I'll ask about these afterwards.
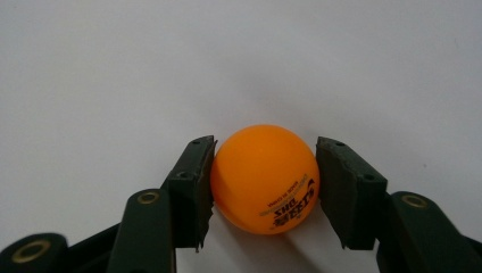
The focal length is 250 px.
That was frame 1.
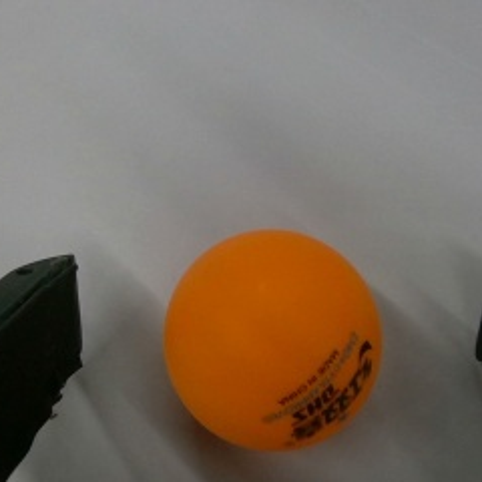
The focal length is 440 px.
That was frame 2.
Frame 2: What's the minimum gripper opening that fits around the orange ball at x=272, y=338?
3.7cm

